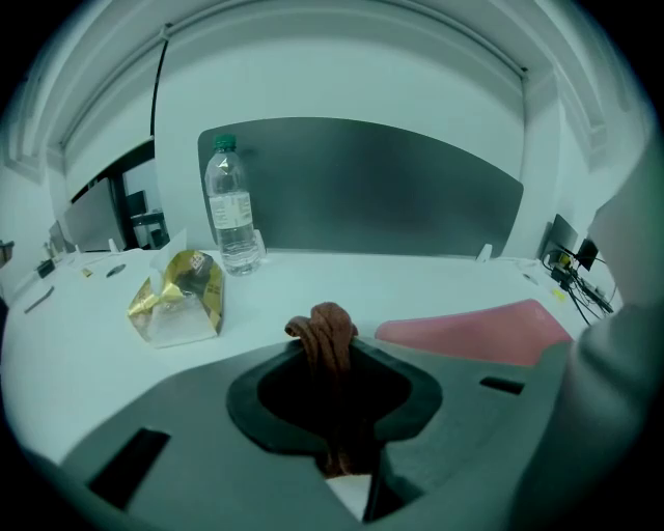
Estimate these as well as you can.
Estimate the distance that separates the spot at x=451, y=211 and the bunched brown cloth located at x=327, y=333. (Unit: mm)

359 millimeters.

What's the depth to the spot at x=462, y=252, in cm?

34.0 centimeters.

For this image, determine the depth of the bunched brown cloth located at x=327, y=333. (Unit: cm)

9.2 centimeters.

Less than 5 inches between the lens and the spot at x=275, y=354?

Yes.

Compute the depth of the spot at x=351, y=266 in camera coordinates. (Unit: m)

0.293 meters.

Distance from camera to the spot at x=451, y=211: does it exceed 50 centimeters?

No.

